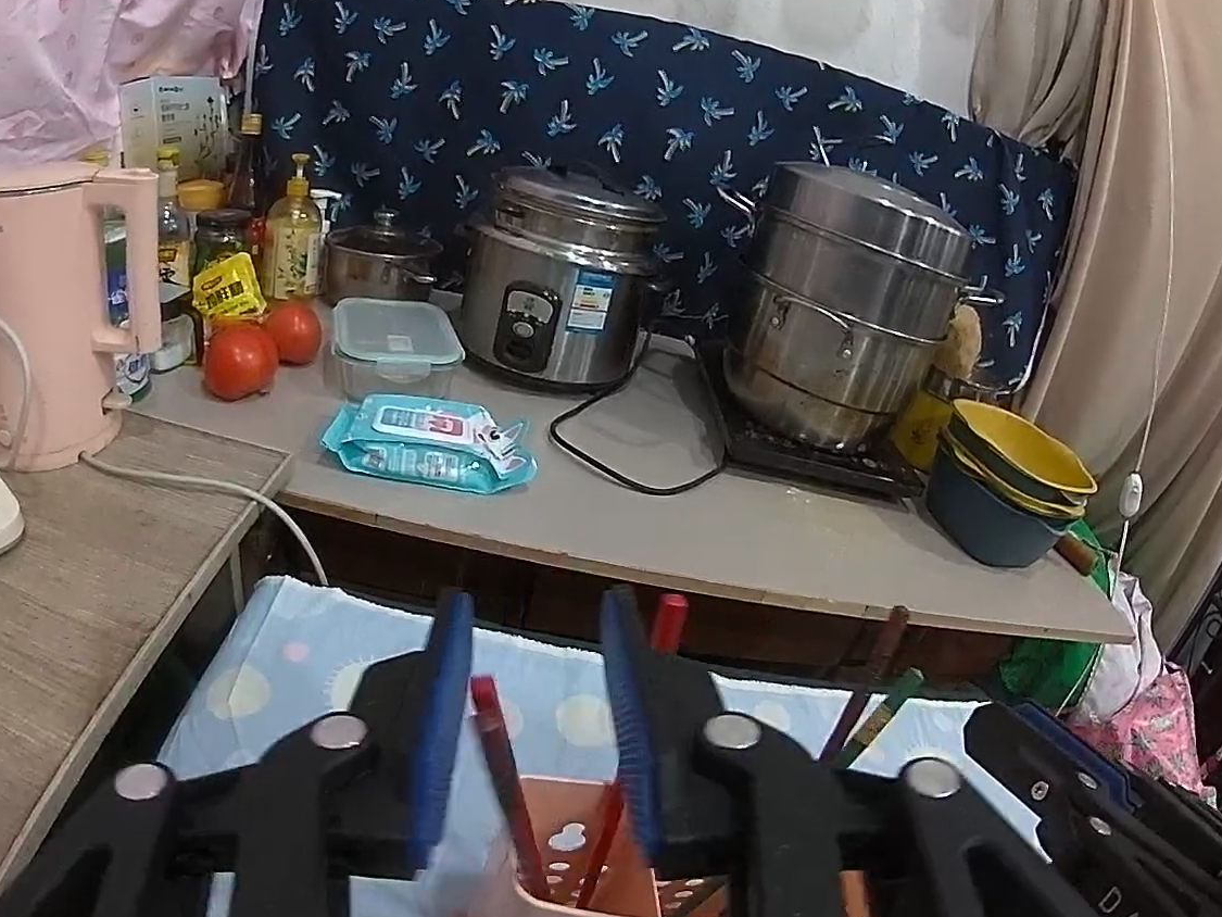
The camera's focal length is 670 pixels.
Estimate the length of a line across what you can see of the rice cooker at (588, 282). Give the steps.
Actual size ≈ 24.5 cm
Edges: (468, 261), (655, 295)
Size in pixels = √((655 - 468)² + (295 - 261)²) = 190 px
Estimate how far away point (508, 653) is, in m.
0.479
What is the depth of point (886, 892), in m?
0.058
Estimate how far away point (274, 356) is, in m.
0.707
